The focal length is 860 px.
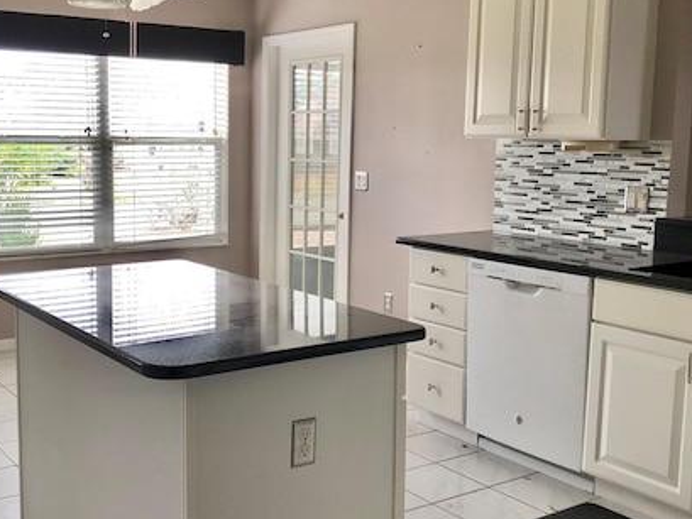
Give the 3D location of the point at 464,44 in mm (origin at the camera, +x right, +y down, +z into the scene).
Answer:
(608, -1112, 4546)

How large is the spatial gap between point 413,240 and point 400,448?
183cm

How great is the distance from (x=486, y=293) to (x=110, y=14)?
10.4ft

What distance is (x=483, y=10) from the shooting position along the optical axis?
396 centimetres

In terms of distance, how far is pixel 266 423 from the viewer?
6.77ft

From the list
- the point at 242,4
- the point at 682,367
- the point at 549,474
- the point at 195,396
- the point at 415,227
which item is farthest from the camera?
the point at 242,4

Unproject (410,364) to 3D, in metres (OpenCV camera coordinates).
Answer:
(0.30, 0.50, 4.16)

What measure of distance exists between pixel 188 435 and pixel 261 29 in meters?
4.56

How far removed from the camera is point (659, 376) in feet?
10.2

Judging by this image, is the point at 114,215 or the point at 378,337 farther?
the point at 114,215

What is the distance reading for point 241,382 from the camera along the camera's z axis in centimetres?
199

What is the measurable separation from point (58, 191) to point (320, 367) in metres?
3.83

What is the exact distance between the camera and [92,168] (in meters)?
5.57

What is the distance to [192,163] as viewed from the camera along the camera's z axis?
6022 millimetres

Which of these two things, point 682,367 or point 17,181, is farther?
point 17,181

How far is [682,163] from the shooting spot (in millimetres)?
3797

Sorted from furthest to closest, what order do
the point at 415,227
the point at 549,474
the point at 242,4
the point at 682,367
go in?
the point at 242,4 > the point at 415,227 > the point at 549,474 > the point at 682,367

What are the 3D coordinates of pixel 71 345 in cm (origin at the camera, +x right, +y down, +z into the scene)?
(-80, 25, 247)

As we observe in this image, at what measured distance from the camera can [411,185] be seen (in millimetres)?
4916

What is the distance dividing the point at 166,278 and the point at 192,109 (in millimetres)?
3238

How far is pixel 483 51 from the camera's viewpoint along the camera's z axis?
157 inches

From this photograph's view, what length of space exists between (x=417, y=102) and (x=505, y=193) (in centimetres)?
82

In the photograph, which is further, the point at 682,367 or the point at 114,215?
the point at 114,215
